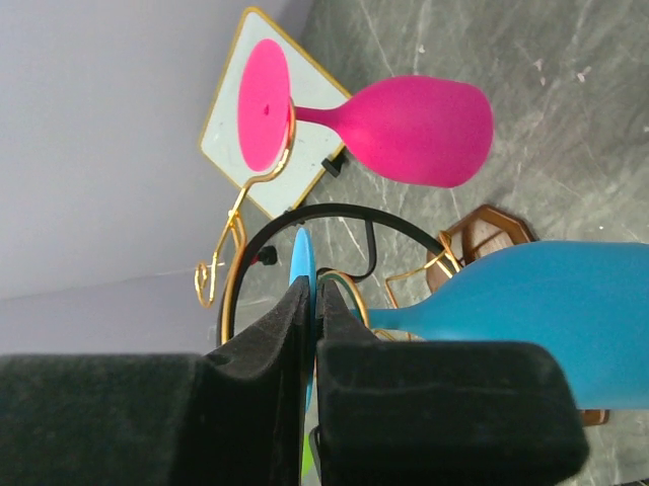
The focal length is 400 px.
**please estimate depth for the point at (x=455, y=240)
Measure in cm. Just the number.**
42.7

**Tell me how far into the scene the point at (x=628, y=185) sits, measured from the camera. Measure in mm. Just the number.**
304

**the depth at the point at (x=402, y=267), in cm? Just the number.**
51.7

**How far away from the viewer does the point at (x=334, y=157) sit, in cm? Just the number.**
57.5

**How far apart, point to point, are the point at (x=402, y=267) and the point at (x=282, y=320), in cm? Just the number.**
42.8

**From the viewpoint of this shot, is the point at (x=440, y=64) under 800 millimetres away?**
Yes

